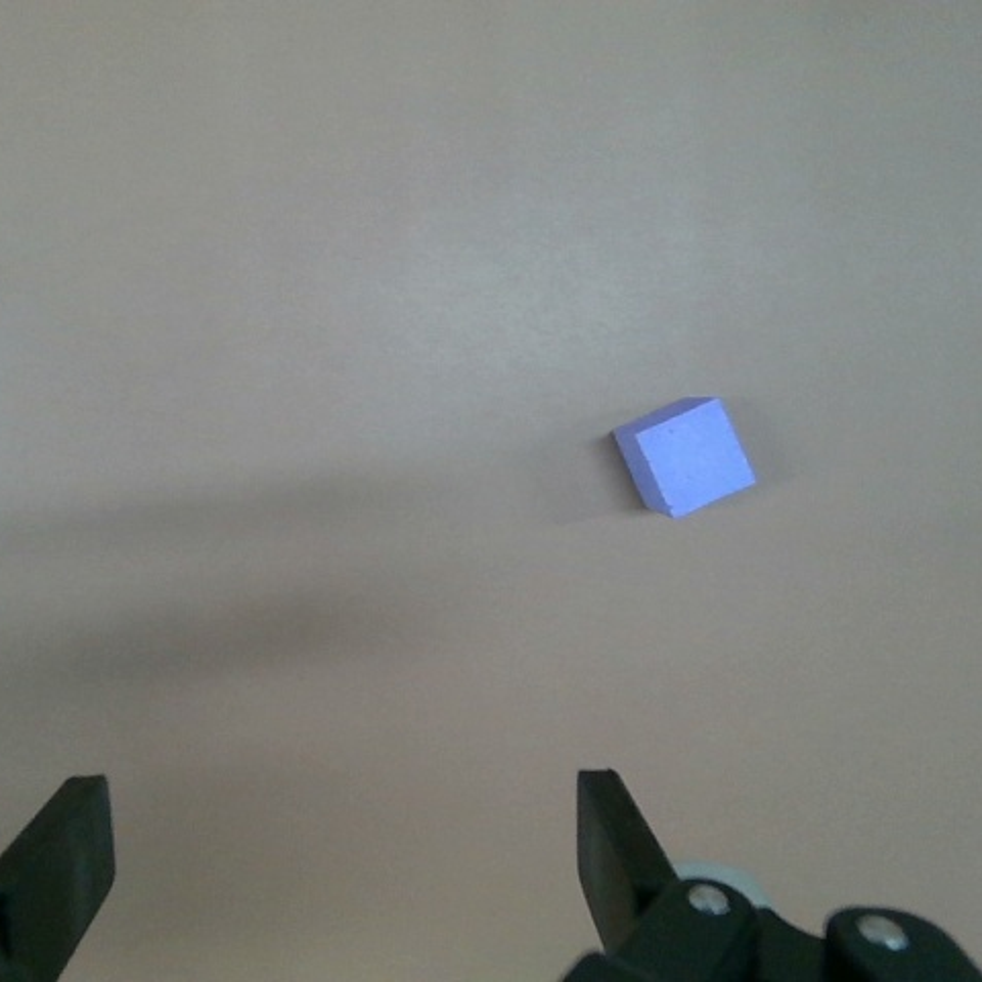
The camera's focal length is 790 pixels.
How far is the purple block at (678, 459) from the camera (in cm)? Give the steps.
Real size ≈ 7.5 cm
Opposite edges: (631, 480), (738, 434)
Size in the image = √((738 − 631)² + (480 − 434)²) = 116 px
Distance from the camera = focal length × real size ÷ size in the image = 790 × 7.5 ÷ 116 = 51.1 cm
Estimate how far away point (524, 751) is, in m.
0.594
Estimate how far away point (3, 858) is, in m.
0.119
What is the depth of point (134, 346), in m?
0.561
